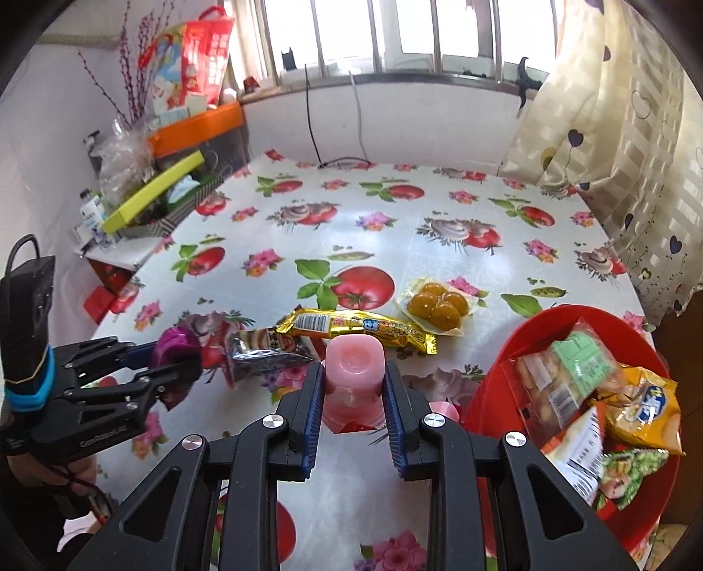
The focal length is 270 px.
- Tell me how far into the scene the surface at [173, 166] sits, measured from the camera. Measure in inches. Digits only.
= 18.8
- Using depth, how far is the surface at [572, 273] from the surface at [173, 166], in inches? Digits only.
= 31.2
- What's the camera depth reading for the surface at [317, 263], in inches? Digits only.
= 12.7
